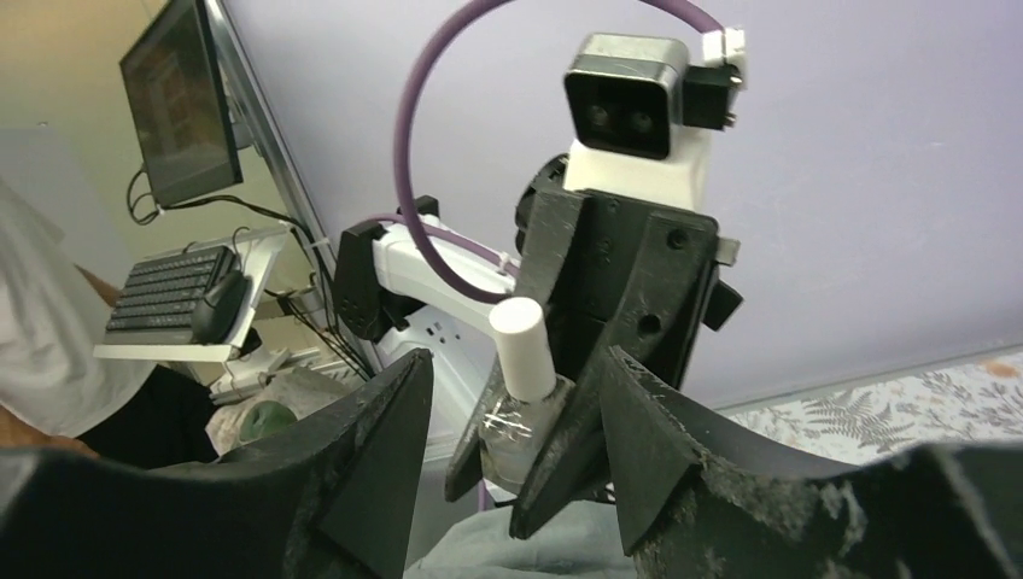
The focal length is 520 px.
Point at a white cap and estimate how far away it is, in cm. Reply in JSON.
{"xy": [516, 326], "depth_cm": 14.8}
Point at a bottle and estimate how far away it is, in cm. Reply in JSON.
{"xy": [520, 419], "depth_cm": 16.6}
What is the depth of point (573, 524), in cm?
44.6
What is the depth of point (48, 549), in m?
0.033
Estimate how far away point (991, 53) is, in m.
0.621
